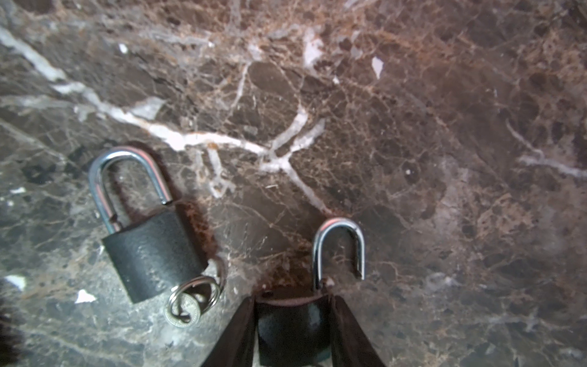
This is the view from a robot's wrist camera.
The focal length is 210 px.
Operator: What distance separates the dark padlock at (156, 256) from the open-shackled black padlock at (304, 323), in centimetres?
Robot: It comes to 6.4 centimetres.
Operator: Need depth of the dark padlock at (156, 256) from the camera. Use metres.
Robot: Approximately 0.081 metres.
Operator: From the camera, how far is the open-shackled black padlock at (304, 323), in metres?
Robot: It's 0.084 metres away.
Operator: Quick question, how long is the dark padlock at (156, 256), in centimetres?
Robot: Roughly 5.7 centimetres.
